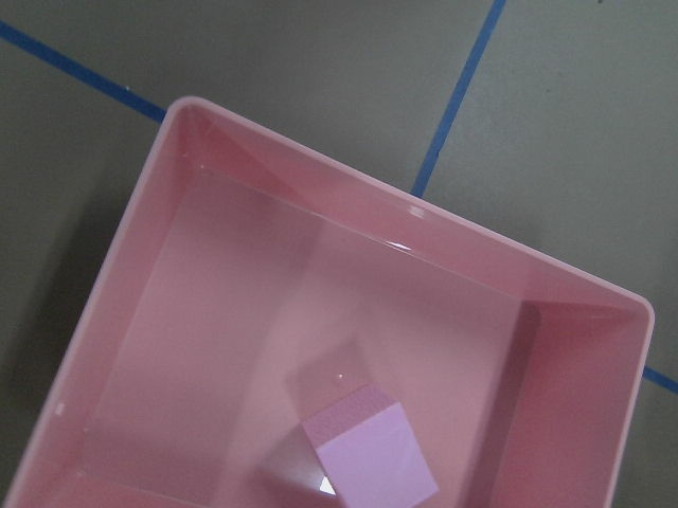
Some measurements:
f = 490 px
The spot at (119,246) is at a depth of 245 millimetres.
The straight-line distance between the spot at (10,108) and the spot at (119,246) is 171 millimetres.
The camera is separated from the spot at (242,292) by 356 millimetres.
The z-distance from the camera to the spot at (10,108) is 331 millimetres.
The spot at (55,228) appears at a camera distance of 333 millimetres.
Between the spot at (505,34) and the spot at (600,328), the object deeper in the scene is the spot at (505,34).
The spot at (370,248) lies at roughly 380 millimetres from the camera.
